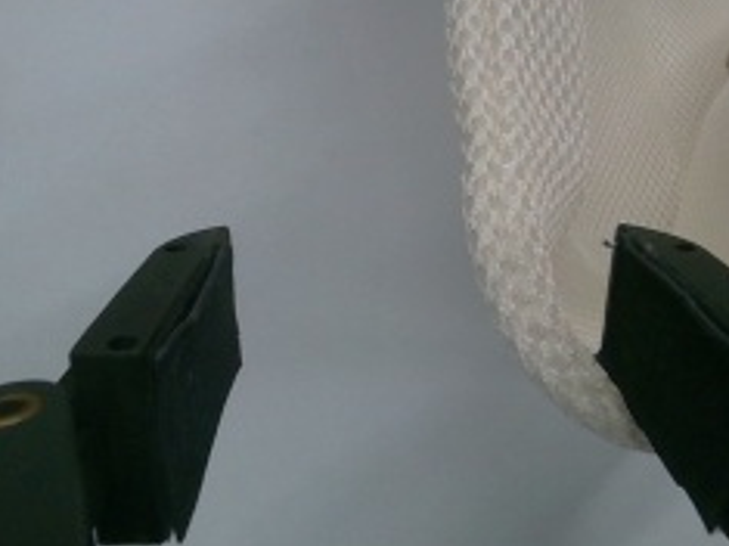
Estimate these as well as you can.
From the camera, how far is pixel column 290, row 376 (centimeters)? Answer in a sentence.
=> Pixel column 290, row 376 sits about 22.3 cm away.
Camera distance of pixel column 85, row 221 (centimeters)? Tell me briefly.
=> 23.3 cm.
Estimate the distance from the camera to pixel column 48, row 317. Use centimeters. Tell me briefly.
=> Approximately 21.9 cm.
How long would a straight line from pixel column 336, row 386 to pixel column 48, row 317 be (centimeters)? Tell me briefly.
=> approx 9.7 cm
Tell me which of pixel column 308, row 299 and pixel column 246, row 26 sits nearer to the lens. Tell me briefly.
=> pixel column 308, row 299
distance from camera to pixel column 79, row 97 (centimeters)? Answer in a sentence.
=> Pixel column 79, row 97 sits about 25.1 cm away.
